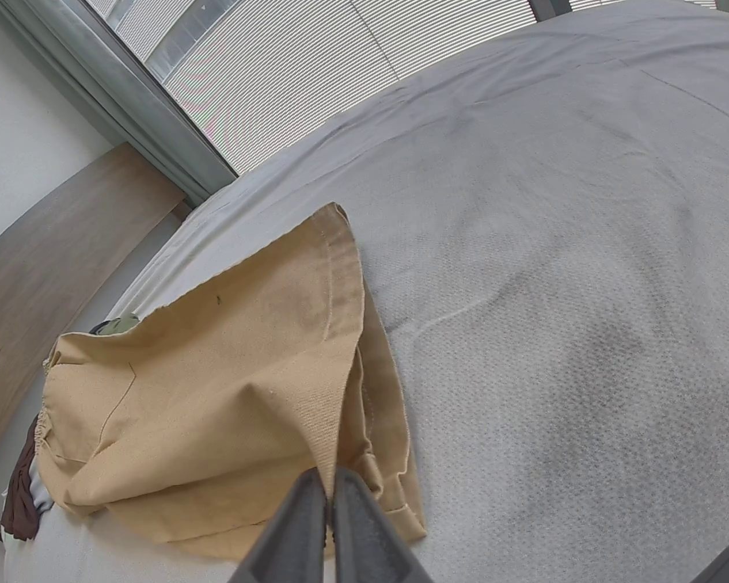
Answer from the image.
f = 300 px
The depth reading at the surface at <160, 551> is 113 mm.
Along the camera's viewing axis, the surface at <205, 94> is 980 mm out.
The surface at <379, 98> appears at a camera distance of 722 mm.
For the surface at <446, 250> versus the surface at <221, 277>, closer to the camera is the surface at <446, 250>.
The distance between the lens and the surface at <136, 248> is 955 mm.
